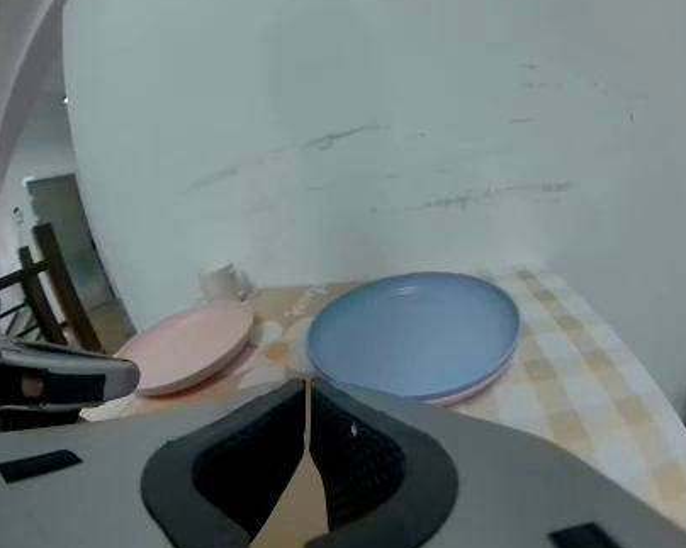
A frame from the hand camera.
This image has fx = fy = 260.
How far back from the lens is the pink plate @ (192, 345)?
It's roughly 15.6 in from the lens.
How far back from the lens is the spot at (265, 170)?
It's roughly 19.2 in from the lens.
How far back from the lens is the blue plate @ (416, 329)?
It's roughly 13.3 in from the lens.
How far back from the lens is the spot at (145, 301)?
It's roughly 30.5 in from the lens.
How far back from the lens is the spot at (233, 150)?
It's roughly 19.1 in from the lens.
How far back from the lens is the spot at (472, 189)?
It's roughly 16.2 in from the lens.
